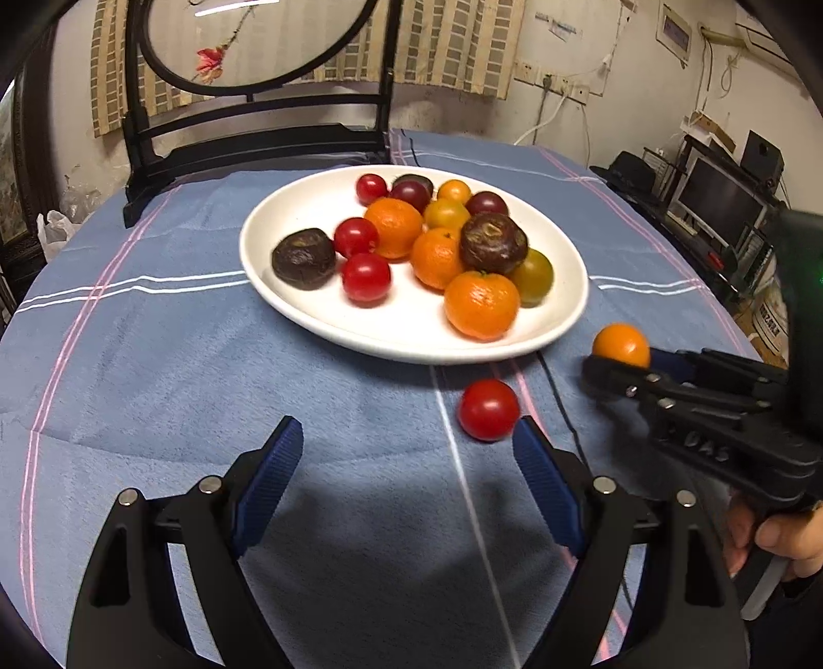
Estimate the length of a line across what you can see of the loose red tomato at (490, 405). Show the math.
Real span ≈ 3.0 cm
Edges: (472, 438), (503, 382)
Span in pixels = √((503 − 472)² + (438 − 382)²) = 64 px
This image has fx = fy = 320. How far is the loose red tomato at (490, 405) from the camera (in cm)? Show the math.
Depth = focal length × real span / span in pixels = 320 × 3.0 / 64 = 15.0 cm
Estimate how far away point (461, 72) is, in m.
0.665
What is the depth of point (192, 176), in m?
0.339
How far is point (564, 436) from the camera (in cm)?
15.5
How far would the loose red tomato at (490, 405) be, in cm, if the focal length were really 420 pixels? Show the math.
Depth = focal length × real span / span in pixels = 420 × 3.0 / 64 = 19.7 cm
